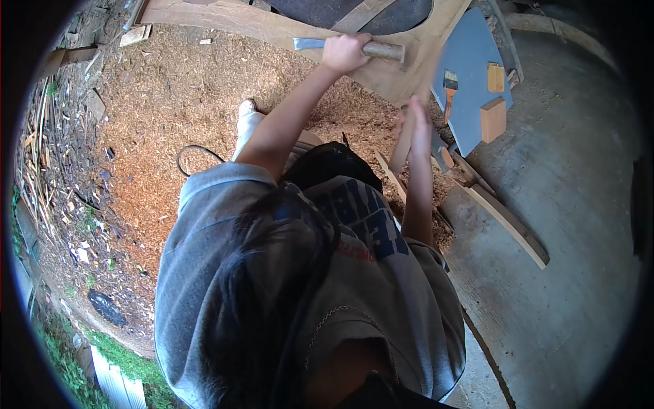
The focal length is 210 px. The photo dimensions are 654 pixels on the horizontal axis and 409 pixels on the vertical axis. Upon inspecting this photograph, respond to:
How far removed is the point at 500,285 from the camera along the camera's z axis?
59.7 cm

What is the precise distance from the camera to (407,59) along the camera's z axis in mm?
373

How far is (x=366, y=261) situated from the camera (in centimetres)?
21.9

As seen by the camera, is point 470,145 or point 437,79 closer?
point 437,79

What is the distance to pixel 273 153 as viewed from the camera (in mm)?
260

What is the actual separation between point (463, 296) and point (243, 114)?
1.405 meters

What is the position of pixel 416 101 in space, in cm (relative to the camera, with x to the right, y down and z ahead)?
(14.7, -18.3, 30.3)

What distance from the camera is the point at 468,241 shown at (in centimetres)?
79.3

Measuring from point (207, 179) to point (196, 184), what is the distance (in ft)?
0.059

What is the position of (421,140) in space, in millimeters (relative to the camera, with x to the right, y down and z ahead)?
(157, -116, 322)

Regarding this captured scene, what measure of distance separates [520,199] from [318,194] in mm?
930

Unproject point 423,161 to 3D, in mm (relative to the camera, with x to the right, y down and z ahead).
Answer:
(165, -80, 335)

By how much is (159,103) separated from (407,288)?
136.6 centimetres

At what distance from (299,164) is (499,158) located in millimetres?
1043

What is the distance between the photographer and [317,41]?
309mm

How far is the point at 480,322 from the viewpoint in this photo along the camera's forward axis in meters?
0.588

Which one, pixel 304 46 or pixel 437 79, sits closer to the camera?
pixel 304 46

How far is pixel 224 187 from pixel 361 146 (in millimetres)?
947

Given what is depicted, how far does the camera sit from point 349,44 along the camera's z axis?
0.276 metres

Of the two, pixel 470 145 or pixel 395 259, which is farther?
pixel 470 145

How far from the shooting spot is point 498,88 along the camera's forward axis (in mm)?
475

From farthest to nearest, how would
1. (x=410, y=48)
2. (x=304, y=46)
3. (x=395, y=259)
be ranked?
(x=410, y=48), (x=304, y=46), (x=395, y=259)

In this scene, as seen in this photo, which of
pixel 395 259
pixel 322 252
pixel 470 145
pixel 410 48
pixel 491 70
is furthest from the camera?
pixel 470 145
